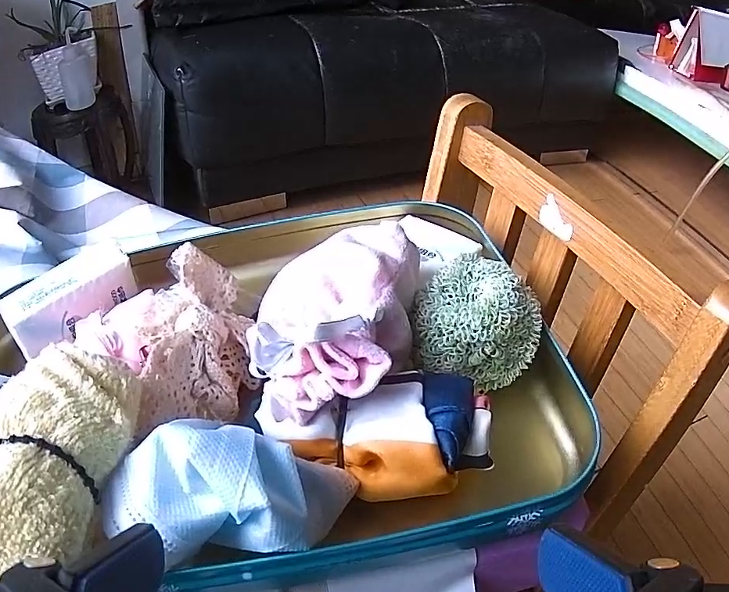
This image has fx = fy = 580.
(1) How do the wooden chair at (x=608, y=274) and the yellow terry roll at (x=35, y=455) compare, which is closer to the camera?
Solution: the yellow terry roll
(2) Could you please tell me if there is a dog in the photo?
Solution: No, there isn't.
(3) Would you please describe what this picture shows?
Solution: A tray with a teal rim holds a pink pouch, a fluffy green ball and several bundled fabrics, with a wooden chair beside it and a black sofa behind.
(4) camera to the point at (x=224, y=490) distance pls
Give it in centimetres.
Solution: ~16.4 cm
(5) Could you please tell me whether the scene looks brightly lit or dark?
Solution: The scene looks brightly lit.
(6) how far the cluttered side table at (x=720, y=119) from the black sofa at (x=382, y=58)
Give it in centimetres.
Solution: ~69.3 cm
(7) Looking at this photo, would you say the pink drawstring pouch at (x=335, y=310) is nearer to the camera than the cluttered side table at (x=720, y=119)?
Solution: yes
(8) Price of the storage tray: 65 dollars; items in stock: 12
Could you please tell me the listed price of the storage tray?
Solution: The storage tray is listed at 65 dollars.
